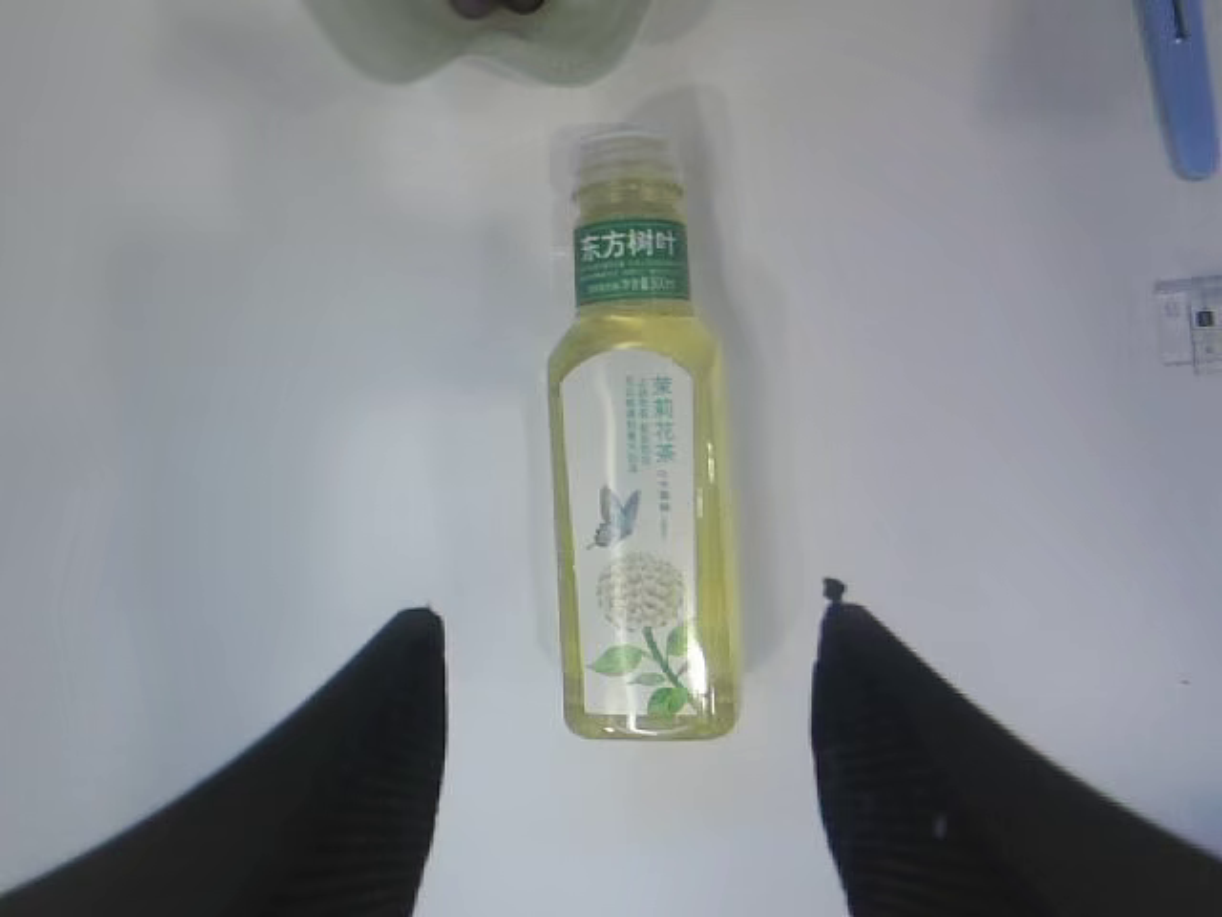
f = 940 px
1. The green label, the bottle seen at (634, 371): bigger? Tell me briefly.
Probably the bottle.
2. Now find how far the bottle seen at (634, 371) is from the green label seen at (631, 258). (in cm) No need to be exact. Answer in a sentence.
I'd say 4 centimetres.
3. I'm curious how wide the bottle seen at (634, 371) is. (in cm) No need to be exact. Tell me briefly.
Close to 6 centimetres.
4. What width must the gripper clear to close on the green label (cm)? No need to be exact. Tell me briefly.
Close to 3 centimetres.
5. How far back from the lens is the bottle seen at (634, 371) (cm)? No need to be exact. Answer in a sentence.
Its depth is about 31 centimetres.
